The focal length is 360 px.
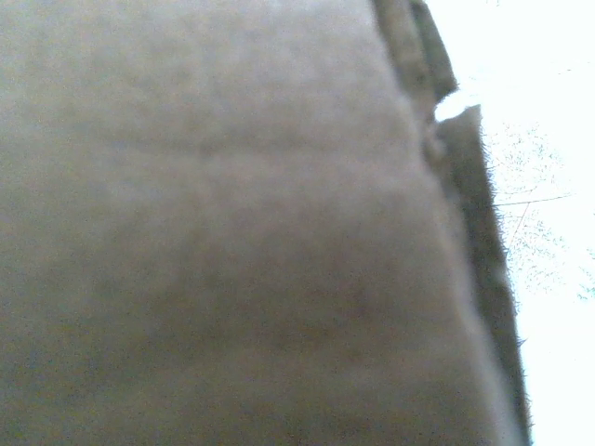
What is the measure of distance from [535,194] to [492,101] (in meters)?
0.056

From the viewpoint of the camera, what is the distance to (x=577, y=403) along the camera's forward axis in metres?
0.180

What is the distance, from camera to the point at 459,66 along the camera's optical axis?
197 millimetres

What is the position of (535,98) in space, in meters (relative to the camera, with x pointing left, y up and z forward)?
(-0.131, 0.069, 0.200)

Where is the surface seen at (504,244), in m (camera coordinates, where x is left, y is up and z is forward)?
(-0.106, -0.011, 0.187)

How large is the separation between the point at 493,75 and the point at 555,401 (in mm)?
173

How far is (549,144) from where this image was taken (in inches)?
7.77

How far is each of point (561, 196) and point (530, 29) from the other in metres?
0.098

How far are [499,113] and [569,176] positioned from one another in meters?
0.051

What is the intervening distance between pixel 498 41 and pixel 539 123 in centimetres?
5.2

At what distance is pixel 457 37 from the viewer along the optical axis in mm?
200

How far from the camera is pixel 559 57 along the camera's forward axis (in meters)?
0.205

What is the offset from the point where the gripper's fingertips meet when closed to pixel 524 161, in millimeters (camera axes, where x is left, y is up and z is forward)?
(-120, 69, 101)

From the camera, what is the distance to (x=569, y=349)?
0.184 meters

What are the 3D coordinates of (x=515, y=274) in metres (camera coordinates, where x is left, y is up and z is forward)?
(-0.111, -0.027, 0.186)

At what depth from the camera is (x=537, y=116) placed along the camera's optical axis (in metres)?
0.199

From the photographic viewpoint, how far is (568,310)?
0.186m

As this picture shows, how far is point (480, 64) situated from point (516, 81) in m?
0.023

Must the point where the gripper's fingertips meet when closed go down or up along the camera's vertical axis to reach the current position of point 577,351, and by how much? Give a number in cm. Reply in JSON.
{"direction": "down", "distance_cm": 3.1}

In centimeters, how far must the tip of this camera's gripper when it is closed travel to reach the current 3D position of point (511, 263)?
14.4

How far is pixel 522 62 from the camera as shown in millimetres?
202
